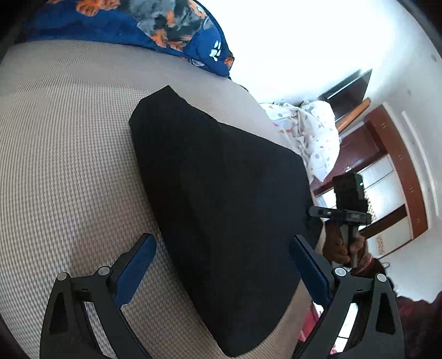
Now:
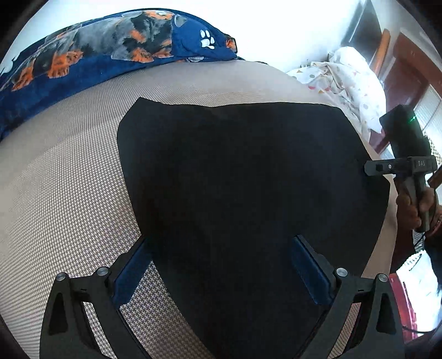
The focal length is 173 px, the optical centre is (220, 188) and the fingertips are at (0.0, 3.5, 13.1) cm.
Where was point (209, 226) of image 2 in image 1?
[209, 227]
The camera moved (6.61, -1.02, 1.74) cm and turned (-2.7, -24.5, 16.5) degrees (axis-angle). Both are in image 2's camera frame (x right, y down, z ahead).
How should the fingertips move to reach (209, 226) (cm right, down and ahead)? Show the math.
Match in image 1: (209, 227)
Lens distortion: small
With the camera's turn undone = (209, 227) rotated by (2.7, 24.5, -16.5) degrees = (296, 212)
Disparity in x = 296 - 209 = 87 px
Pixels from centre = 296 - 220 = 76 px
Depth = (focal length · move right - pixels from centre · move ahead) / disparity = (173 · 6.61 - 76 · 1.74) / 87 = (1143.53 - 132.24) / 87 = 1011.29 / 87 = 11.6 cm
Right of the camera = (x - centre x) · depth / focal length = (209 - 220) · 11.6 / 173 = -0.7 cm
Down from the camera = (y - centre y) · depth / focal length = (226 - 188) · 11.6 / 173 = 2.5 cm
From the fingertips = (right, down, depth) - fingertips = (-0.7, 2.5, 11.6) - (0.0, 3.5, 13.1) = (-0.7, -1.0, -1.5) cm
Is that point where the fingertips would close? maybe
